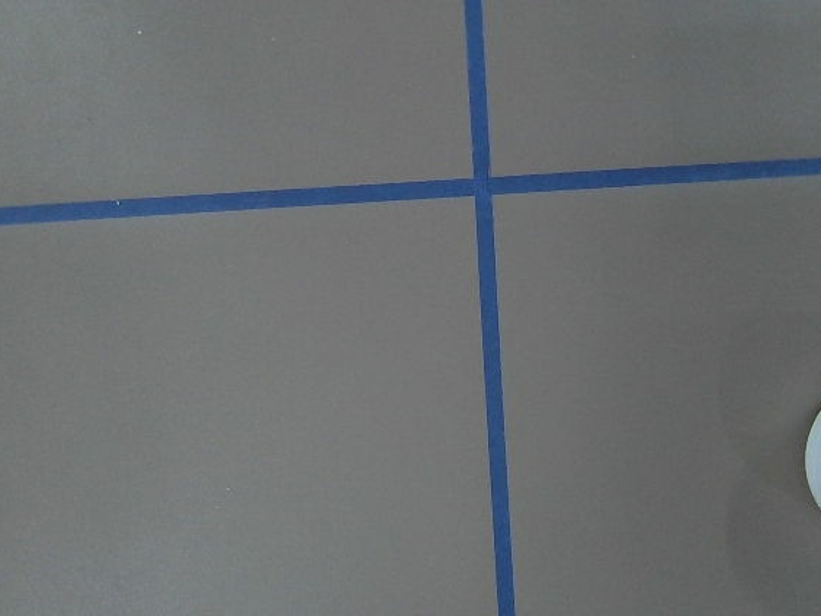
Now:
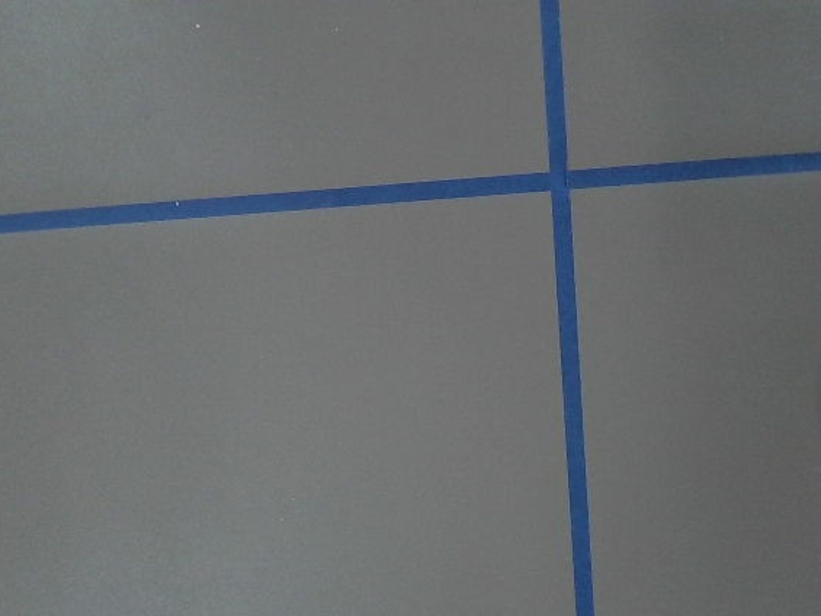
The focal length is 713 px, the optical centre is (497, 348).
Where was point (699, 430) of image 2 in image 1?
[612, 422]
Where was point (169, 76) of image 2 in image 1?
[111, 80]
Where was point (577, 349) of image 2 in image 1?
[498, 345]
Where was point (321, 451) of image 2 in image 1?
[254, 440]
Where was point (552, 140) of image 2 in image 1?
[476, 148]
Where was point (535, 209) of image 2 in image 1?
[460, 213]
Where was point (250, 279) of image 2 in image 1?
[187, 275]
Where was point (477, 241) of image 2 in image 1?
[404, 242]
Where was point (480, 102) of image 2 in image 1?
[408, 112]
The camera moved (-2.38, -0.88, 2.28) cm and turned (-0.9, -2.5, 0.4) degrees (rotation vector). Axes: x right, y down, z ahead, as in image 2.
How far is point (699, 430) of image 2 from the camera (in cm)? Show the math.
In image 1: (612, 422)
Lens distortion: small
Corrected for the turn = (612, 422) rotated by (0.9, 2.5, -0.4) degrees = (644, 410)
Disparity in x = 644 - 699 = -55 px
Pixels from centre = 644 - 497 = 147 px
Depth = (focal length * move right - pixels from centre * move ahead) / disparity = (713 * (-2.38) - 147 * 2.28) / (-55) = (-1696.94 - 335.16) / (-55) = -2032.1 / (-55) = 36.9 cm
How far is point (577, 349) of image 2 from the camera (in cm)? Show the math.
In image 1: (498, 345)
Lens distortion: small
Corrected for the turn = (498, 345) rotated by (0.9, 2.5, -0.4) degrees = (529, 334)
Disparity in x = 529 - 577 = -48 px
Pixels from centre = 529 - 497 = 32 px
Depth = (focal length * move right - pixels from centre * move ahead) / disparity = (713 * (-2.38) - 32 * 2.28) / (-48) = (-1696.94 - 72.96) / (-48) = -1769.9 / (-48) = 36.9 cm
